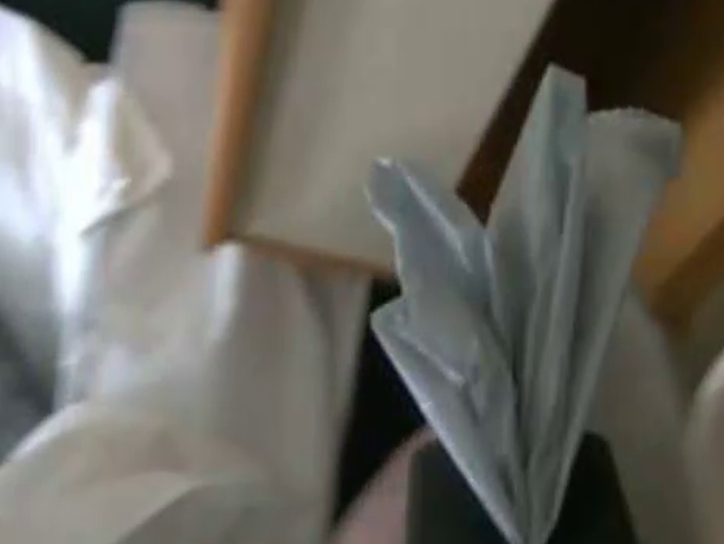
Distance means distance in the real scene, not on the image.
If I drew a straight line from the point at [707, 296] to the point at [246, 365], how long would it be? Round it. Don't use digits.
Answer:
Forty centimetres.
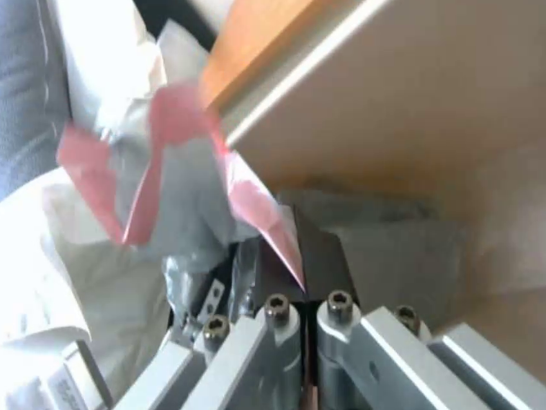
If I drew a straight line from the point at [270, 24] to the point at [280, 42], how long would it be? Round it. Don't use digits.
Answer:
Five centimetres.
